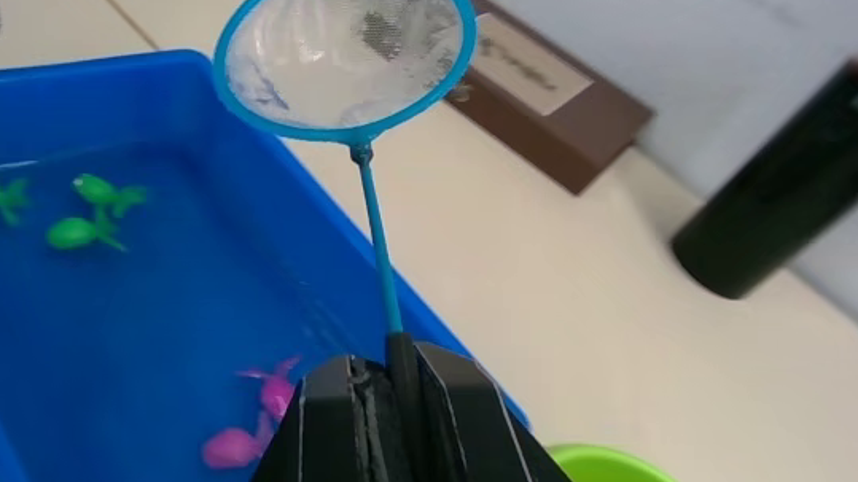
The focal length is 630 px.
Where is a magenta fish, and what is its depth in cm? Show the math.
Position in the image: (231, 447)
Edges: (232, 428), (248, 464)
Apparent span = sqrt((248 - 232)^2 + (464 - 428)^2) = 39 px
Actual span: about 1.7 cm
Distance from the camera = focal length * actual span / apparent span = 630 * 1.7 / 39 = 27.5 cm
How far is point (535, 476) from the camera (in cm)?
6.3
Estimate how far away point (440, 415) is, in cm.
7.1
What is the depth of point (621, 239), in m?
0.514
